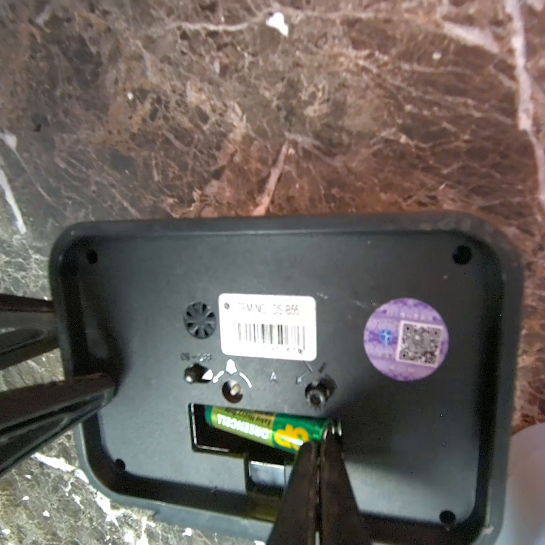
How far left or right of the fingertips is the green battery? Reply in plain English. -> Just about 11 mm to the left.
how much further forward from the jaw tips to the green battery
Reply in plain English. -> 6 mm forward.
